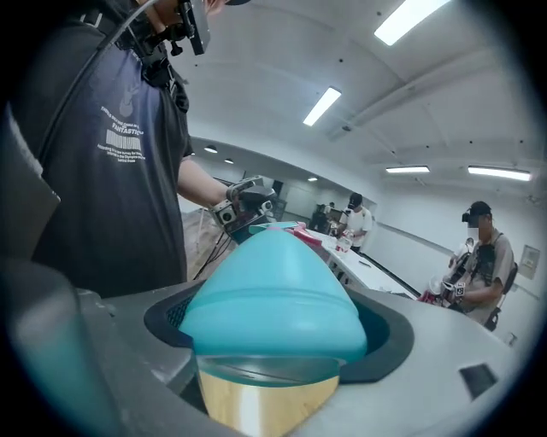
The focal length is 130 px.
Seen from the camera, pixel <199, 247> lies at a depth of 2.65 meters.
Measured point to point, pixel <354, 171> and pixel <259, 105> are 5.07 meters apart.
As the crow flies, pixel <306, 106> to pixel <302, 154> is 1.93 meters.
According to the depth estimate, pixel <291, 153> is 5.07 meters from the camera.
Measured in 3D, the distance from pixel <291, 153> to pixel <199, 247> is 4.81 meters.
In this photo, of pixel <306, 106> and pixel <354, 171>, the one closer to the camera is pixel <306, 106>.
